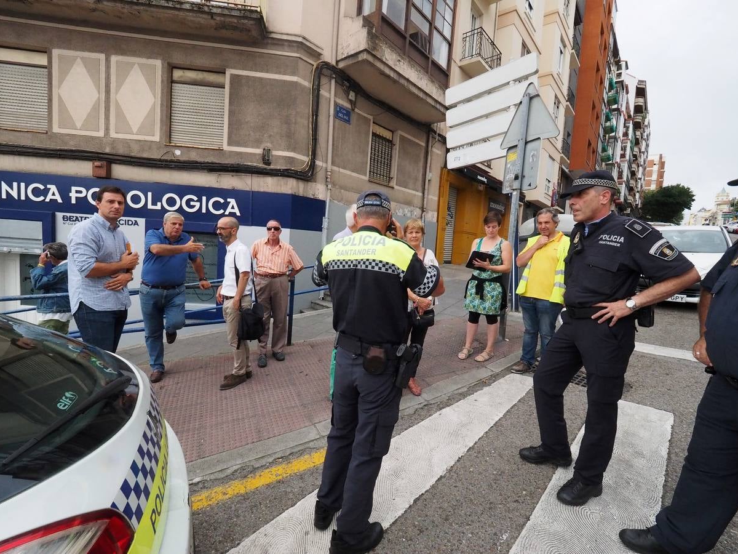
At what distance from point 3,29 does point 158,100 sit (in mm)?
3085

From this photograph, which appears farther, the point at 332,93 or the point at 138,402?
the point at 332,93

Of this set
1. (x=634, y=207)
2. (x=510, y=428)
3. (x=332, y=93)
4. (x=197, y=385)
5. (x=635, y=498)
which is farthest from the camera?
(x=634, y=207)

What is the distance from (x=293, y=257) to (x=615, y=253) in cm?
353

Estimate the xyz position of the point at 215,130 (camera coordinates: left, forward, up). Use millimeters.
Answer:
(3286, 8058, 3136)

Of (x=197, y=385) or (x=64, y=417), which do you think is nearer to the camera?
(x=64, y=417)

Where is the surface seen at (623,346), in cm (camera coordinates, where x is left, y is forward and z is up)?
(-152, 229, -42)

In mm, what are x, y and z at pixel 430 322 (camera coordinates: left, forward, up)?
(-560, 3453, -412)

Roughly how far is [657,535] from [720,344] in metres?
1.00

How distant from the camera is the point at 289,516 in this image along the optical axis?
2.18m

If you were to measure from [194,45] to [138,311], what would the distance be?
18.5 ft

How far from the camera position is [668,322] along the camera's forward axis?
6685 mm

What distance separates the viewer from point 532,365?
4389 mm

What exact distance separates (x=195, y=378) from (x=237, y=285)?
3.84ft

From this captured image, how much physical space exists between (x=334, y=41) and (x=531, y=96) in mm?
5328

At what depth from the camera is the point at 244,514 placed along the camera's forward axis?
2.21 m

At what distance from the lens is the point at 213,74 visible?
7.94 m

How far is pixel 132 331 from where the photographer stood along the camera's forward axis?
486cm

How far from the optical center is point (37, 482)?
97 centimetres

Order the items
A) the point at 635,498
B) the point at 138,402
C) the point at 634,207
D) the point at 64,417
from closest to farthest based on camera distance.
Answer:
1. the point at 64,417
2. the point at 138,402
3. the point at 635,498
4. the point at 634,207

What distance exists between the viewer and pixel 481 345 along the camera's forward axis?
17.2ft

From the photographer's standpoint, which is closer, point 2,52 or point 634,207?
point 2,52

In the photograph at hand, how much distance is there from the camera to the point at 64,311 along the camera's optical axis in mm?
4196
